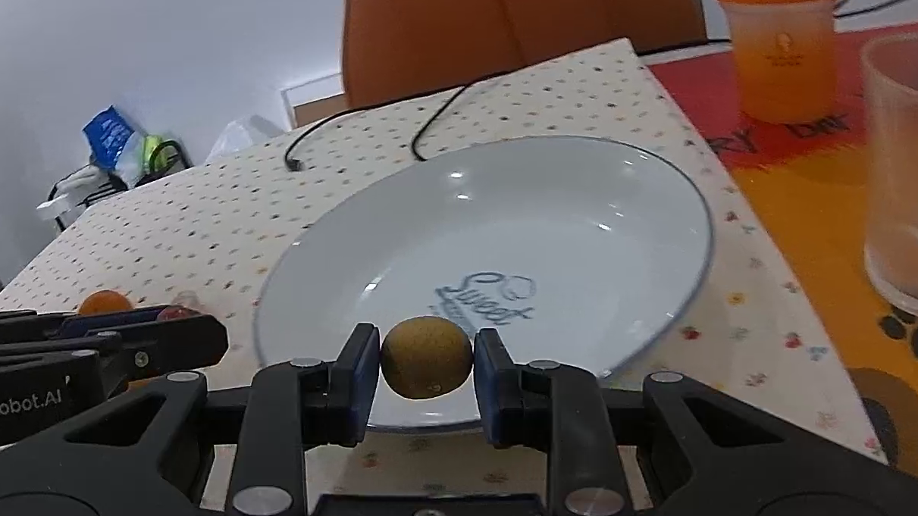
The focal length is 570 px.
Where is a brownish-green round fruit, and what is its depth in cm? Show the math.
Position in the image: (426, 357)
Edge pixels: (422, 317), (431, 397)
Apparent size = sqrt((431 - 422)**2 + (397 - 317)**2) = 81 px
Physical size ~ 1.9 cm
Distance from the camera = focal length * physical size / apparent size = 570 * 1.9 / 81 = 13.4 cm
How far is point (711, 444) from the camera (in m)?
0.06
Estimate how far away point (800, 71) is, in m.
0.31
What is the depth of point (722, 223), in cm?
25.6
